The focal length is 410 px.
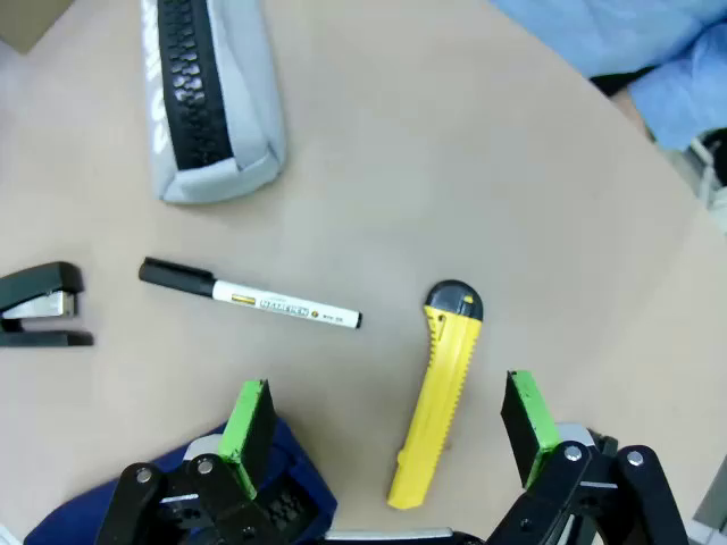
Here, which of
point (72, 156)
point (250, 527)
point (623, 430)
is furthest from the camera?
point (623, 430)

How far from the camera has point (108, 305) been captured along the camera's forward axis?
0.230 m

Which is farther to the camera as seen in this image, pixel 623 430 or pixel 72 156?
pixel 623 430

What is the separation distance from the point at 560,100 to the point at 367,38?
156 millimetres

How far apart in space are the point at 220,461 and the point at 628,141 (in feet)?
1.184

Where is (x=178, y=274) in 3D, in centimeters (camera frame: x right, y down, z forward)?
(-10.8, -0.5, 22.9)

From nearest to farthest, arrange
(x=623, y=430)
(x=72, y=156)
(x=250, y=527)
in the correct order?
1. (x=250, y=527)
2. (x=72, y=156)
3. (x=623, y=430)

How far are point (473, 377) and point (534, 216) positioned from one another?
117mm

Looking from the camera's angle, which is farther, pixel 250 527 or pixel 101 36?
pixel 101 36

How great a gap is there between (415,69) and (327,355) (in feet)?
0.669

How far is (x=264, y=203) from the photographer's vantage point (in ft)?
0.810

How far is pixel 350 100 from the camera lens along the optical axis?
25.9 centimetres

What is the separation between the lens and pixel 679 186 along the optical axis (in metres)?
0.289

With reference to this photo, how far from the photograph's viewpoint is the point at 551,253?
0.266 metres

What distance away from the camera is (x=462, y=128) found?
26.6cm

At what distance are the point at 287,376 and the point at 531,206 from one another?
0.640 feet

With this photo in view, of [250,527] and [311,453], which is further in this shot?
[311,453]

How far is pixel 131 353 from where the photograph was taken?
230mm

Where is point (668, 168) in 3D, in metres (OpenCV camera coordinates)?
(0.272, -0.101, 0.288)

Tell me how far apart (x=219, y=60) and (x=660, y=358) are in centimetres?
36.6

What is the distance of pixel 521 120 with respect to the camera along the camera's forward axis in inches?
10.73

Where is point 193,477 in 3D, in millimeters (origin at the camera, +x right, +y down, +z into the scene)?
(-41, 47, 87)

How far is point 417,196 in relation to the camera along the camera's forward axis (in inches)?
10.16
